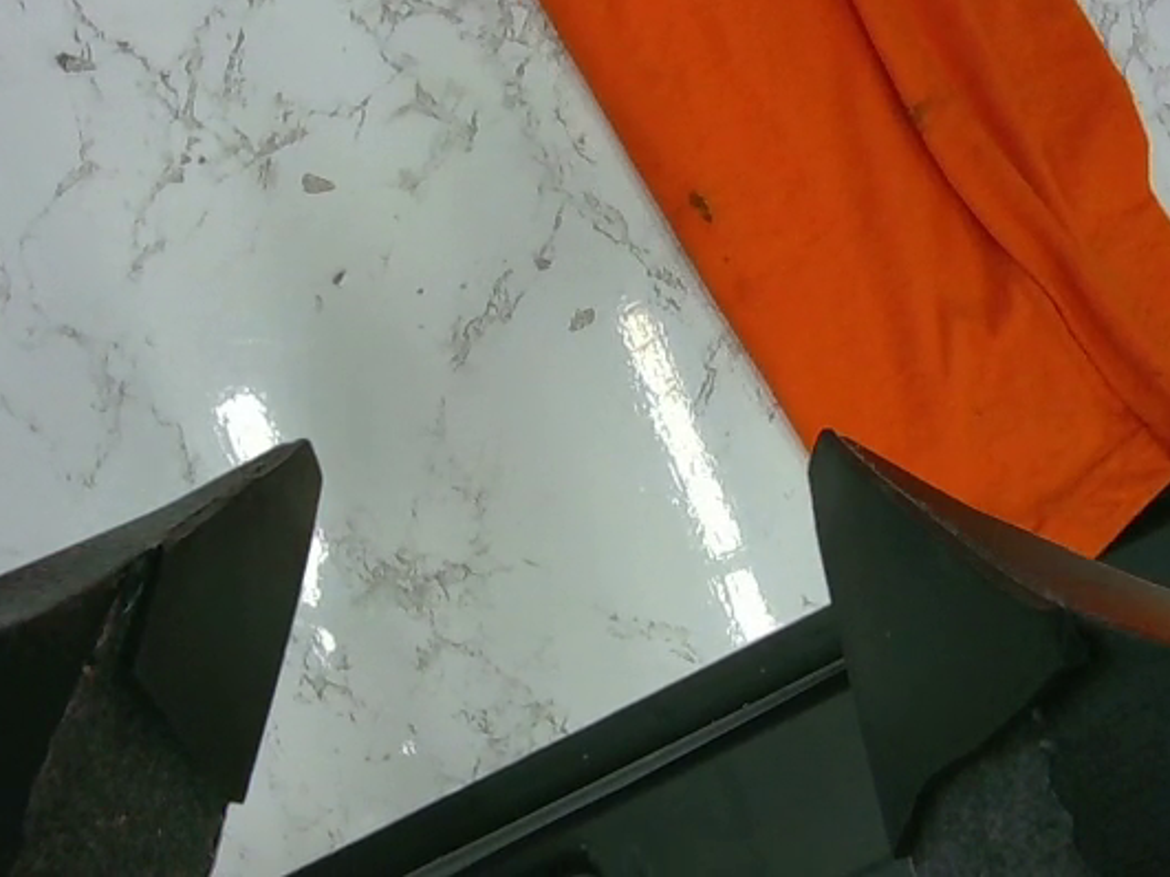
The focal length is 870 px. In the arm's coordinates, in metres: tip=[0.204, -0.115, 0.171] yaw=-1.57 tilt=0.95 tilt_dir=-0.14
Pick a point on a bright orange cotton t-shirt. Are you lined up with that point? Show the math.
Bright orange cotton t-shirt: pixel (845, 62)
Spot straight below the gripper: (478, 429)
Gap right in the picture ≈ 0.140 m
Gap up in the picture ≈ 0.139 m
Picture right, in the arm's axes = (cos(yaw), sin(yaw)) = (cos(-1.57), sin(-1.57)) = (0.001, -1.000)
Picture up, in the arm's axes = (-sin(yaw), cos(yaw)) = (1.000, 0.001)
Move = gap right × picture right + gap up × picture up = 0.140 × (0.001, -1.000) + 0.139 × (1.000, 0.001) = (0.139, -0.140) m
Goal = tip + move = (0.204, -0.115) + (0.139, -0.140) = (0.343, -0.255) m
Length of the move = √(0.139² + (-0.140)²) = 0.197 m
Lined up (within 0.02 m)? 0.197 ≥ 0.02, so no
